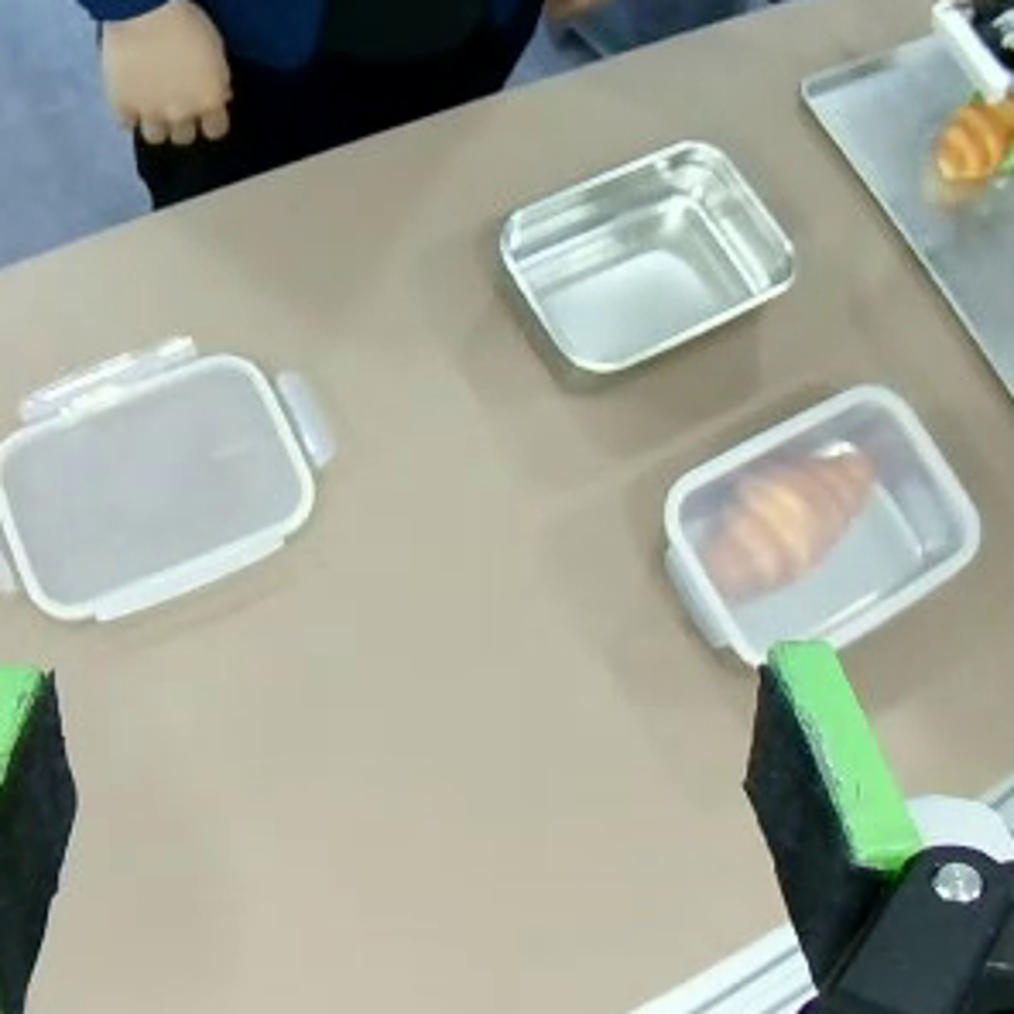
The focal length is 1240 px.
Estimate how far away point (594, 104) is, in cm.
91.9
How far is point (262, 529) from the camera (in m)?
0.742
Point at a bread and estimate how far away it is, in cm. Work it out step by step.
Pixel: (789, 512)
Edge pixels: (772, 462), (808, 570)
Apparent span = sqrt((808 - 772)^2 + (570 - 462)^2) = 114 px
Physical span ≈ 7.4 cm
Depth = focal length * physical span / apparent span = 1240 * 7.4 / 114 = 80.5 cm
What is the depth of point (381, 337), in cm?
81.5
